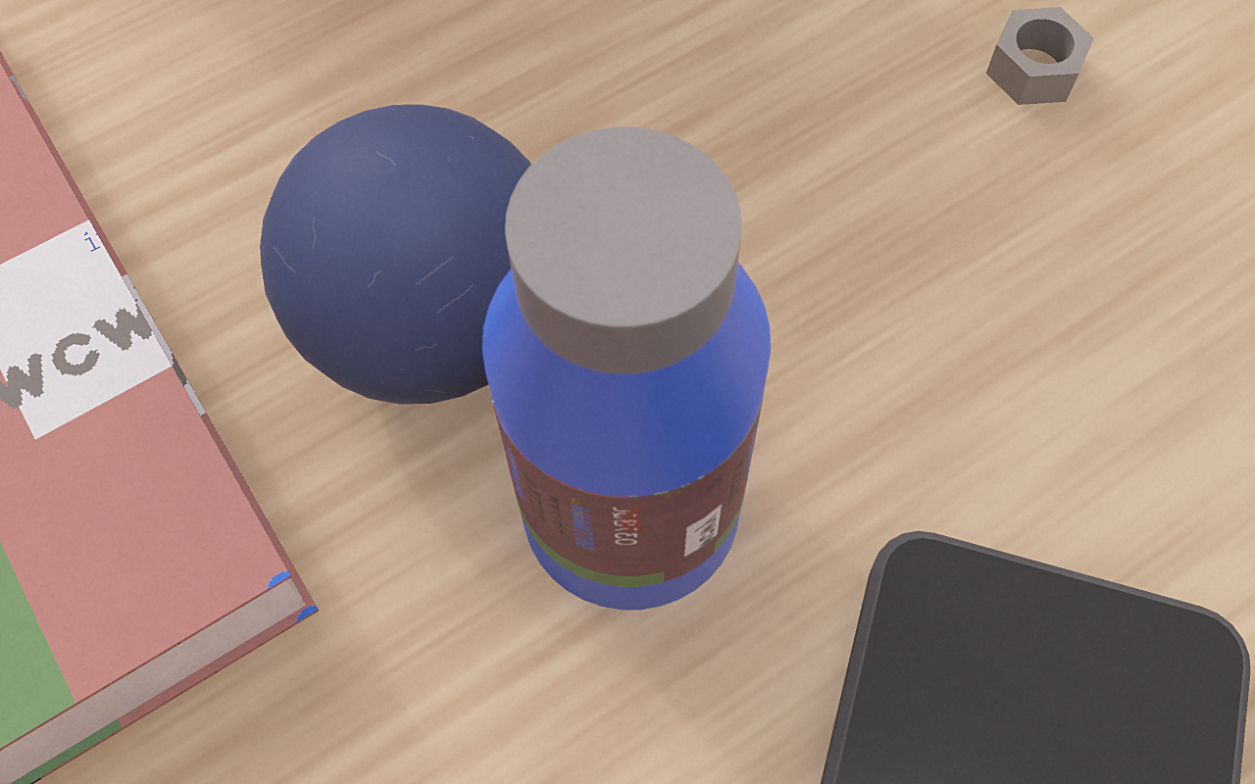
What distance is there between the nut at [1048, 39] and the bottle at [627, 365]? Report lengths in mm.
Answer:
181 mm
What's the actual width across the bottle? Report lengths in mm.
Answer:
41 mm
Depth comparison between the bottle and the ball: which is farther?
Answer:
The ball
